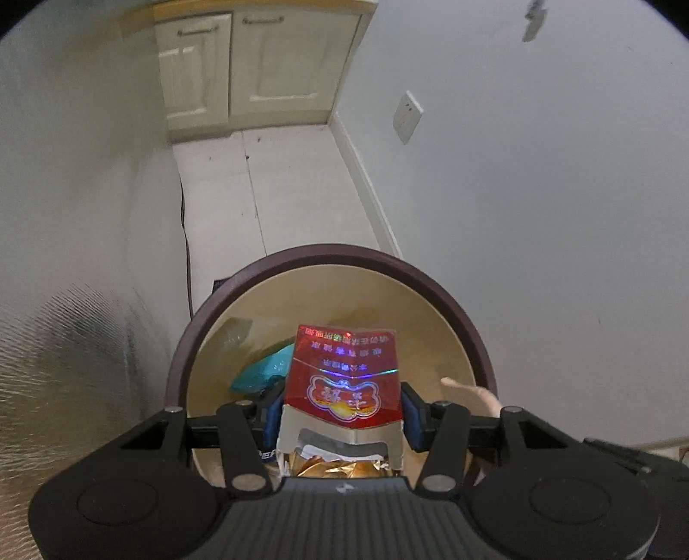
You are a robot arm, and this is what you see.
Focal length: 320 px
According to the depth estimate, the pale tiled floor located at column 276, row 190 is 86.7 cm from the camera.
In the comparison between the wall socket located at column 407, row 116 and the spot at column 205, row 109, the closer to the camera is the wall socket located at column 407, row 116.
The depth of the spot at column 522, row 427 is 8.2 cm.
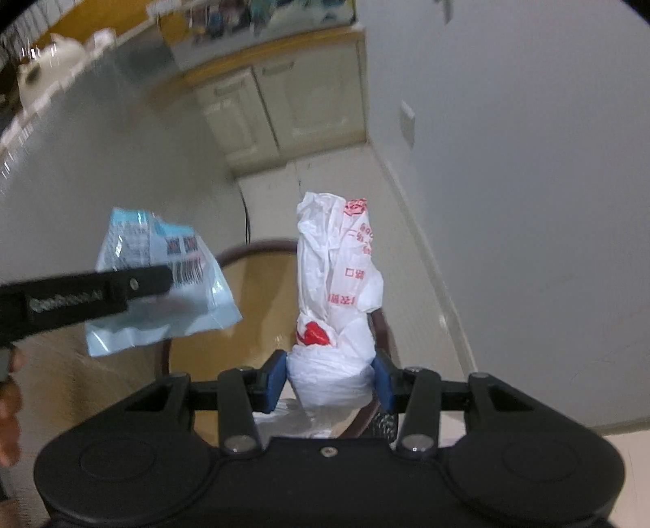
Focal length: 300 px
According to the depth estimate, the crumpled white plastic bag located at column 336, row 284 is 14.1 cm from the camera.
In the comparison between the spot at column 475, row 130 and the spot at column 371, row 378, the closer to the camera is the spot at column 371, row 378.
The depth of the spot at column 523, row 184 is 34.0 cm.
